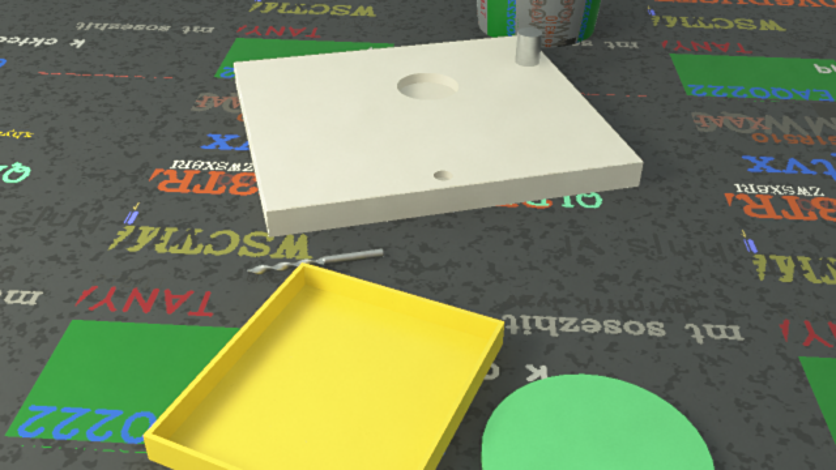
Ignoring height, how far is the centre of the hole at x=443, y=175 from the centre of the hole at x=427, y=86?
approximately 0.11 m
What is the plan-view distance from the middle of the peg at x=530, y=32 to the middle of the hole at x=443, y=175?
approximately 0.16 m
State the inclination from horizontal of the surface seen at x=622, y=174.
approximately 90°
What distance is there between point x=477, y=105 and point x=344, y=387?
approximately 0.24 m
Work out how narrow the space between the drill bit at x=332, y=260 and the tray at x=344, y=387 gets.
approximately 0.01 m
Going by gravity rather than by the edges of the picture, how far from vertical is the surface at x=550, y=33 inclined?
approximately 6°
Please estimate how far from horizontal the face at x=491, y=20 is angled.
approximately 84°
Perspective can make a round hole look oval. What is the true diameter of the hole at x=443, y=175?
approximately 0.01 m
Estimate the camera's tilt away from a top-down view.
approximately 55°
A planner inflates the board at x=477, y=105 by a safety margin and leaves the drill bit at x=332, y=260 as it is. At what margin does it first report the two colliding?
approximately 0.03 m
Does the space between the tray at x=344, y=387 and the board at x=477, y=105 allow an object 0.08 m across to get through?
no
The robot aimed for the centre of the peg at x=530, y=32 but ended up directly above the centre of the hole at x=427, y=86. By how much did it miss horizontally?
approximately 0.08 m
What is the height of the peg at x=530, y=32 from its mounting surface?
approximately 0.02 m
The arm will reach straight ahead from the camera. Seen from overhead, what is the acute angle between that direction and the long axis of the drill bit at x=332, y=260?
approximately 75°
